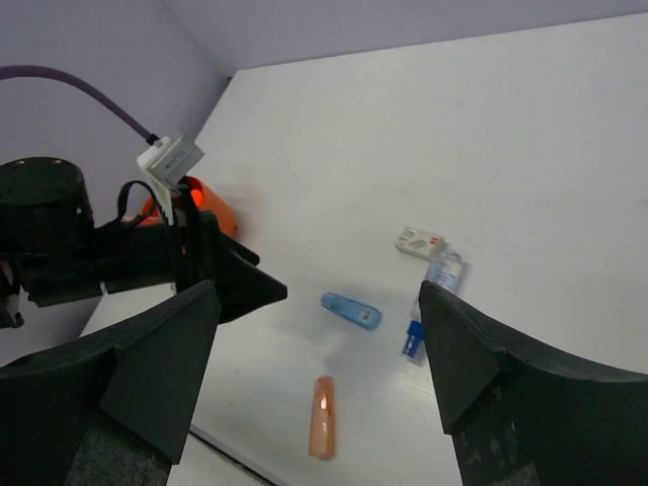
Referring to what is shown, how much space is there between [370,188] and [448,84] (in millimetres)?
210

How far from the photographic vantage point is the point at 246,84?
88.7cm

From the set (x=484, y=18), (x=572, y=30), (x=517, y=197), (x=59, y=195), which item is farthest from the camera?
(x=484, y=18)

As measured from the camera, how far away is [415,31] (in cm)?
67.7

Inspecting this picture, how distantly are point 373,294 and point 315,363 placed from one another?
0.11 metres

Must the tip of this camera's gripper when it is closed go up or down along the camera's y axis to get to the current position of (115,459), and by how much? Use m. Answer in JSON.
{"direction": "down", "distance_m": 0.026}

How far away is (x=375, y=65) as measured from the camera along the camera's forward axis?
0.71 m

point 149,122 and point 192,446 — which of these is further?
point 149,122

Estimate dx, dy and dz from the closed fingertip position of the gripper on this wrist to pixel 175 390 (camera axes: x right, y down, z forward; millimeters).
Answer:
(-38, 23, -39)

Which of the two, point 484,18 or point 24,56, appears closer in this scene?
point 484,18

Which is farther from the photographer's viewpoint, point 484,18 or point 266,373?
point 484,18

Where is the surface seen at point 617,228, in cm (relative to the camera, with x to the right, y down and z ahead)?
(29.6, -1.2, 40.8)

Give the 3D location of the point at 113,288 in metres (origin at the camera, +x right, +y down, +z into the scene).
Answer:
(-0.184, 0.040, 0.332)

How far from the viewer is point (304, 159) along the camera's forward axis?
0.68 metres

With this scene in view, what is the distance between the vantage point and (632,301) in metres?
0.37

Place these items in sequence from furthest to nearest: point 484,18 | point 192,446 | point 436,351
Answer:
point 484,18
point 192,446
point 436,351

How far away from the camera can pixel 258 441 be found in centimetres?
47.5

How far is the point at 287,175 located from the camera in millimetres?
680

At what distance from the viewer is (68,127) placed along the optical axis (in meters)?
0.71

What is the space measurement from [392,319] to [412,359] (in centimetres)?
5.4

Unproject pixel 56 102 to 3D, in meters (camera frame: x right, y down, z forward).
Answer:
(-0.489, -0.243, 0.693)

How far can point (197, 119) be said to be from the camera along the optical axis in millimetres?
935

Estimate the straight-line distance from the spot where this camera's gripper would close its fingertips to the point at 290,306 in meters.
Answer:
0.41

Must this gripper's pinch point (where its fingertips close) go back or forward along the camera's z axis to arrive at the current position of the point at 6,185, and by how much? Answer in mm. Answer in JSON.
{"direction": "forward", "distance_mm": 110}

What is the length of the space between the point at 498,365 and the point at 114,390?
78mm

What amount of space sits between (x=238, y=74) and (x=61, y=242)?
74.9cm

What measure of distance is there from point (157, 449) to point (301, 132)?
2.187ft
